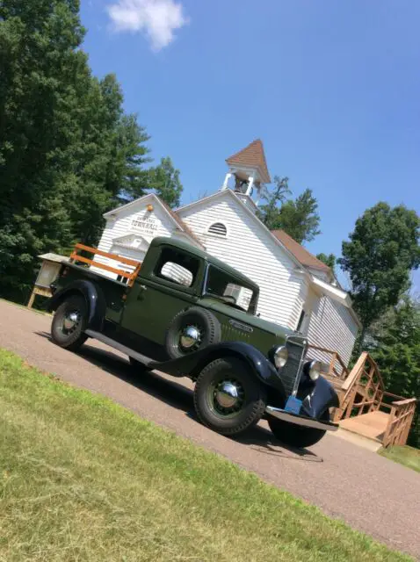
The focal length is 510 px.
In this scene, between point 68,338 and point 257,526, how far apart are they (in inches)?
212

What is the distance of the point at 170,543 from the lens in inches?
95.3

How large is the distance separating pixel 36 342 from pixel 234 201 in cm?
1451

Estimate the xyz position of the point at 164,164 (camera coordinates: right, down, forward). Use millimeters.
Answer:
(-4856, -12495, 54656)

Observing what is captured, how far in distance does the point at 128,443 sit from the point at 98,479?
3.40 feet

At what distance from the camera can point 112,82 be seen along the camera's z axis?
133ft

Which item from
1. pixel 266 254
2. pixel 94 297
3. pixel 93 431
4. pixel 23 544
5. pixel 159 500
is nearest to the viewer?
pixel 23 544

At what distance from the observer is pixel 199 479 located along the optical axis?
368 cm

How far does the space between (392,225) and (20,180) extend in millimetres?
27864

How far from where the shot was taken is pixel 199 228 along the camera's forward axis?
21688 millimetres

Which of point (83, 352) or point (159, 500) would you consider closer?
point (159, 500)

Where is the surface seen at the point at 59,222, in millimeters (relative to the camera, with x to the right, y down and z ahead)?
(-7984, -3096, 26984)

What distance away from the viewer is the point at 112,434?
409cm

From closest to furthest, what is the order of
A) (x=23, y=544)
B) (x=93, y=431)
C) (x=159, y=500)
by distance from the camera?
(x=23, y=544), (x=159, y=500), (x=93, y=431)

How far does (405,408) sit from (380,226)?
28755 millimetres

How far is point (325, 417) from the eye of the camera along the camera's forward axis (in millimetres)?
6816

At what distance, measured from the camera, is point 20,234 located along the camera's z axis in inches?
966

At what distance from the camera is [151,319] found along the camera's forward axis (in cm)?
710

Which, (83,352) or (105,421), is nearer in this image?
(105,421)

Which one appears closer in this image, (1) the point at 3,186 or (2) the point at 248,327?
(2) the point at 248,327

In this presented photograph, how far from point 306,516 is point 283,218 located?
55.6m

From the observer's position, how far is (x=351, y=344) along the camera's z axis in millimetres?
31781

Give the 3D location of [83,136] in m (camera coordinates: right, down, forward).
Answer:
(-9.38, -10.76, 37.91)
